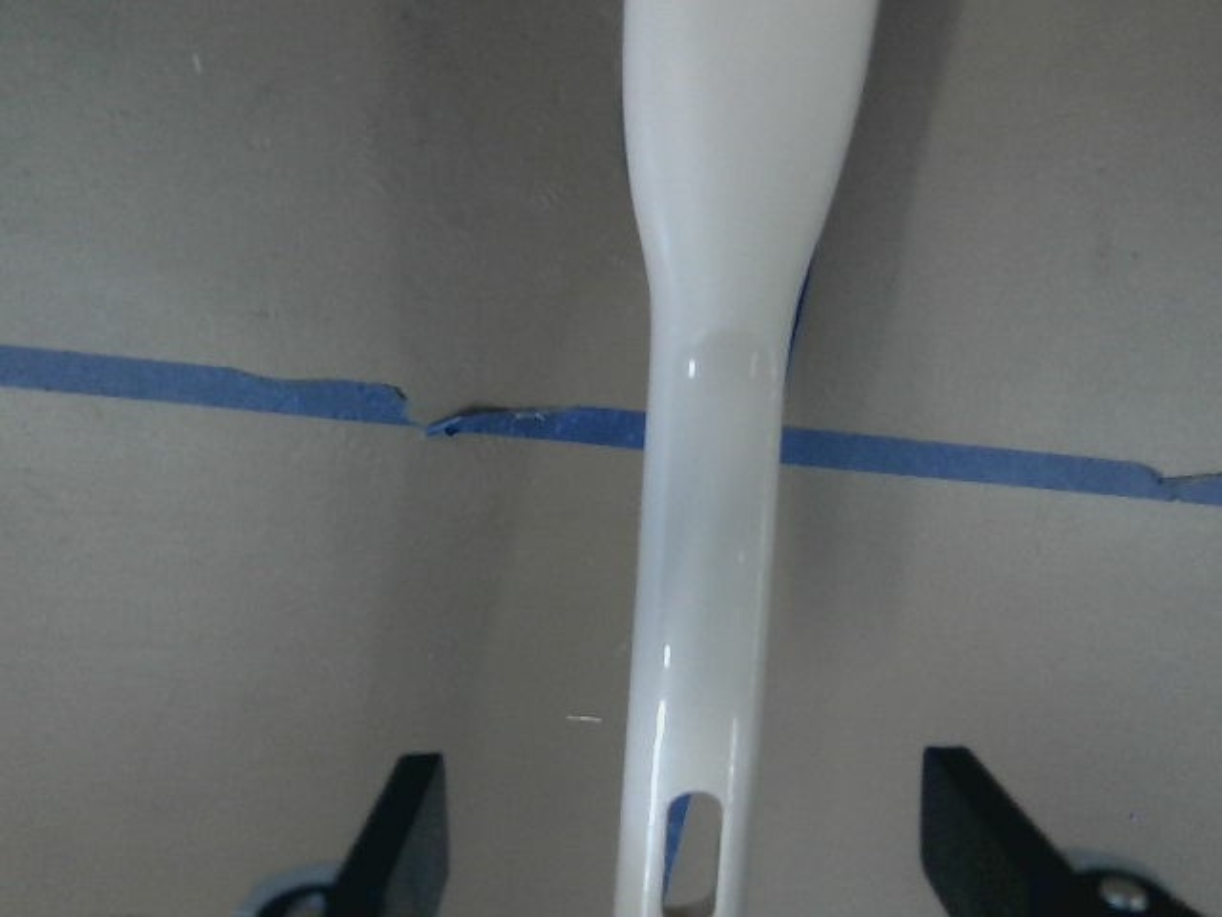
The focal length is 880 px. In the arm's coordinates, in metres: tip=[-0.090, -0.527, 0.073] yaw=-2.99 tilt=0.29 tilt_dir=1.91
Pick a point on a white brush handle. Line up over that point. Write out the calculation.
White brush handle: at (739, 86)
Spot straight below the gripper: (682, 784)
Error right in the image ≈ 0.011 m
Error up in the image ≈ 0.117 m
Image right, in the arm's axes = (cos(yaw), sin(yaw)) = (cos(-2.99), sin(-2.99)) = (-0.989, -0.151)
Image up, in the arm's axes = (-sin(yaw), cos(yaw)) = (0.151, -0.989)
Move = error right × image right + error up × image up = 0.011 × (-0.989, -0.151) + 0.117 × (0.151, -0.989) = (0.007, -0.117) m
Goal = tip + move = (-0.090, -0.527) + (0.007, -0.117) = (-0.083, -0.644) m
Distance to move = √(0.007² + (-0.117)²) = 0.117 m
Already lined up (within 0.02 m)? 0.117 ≥ 0.02, so no
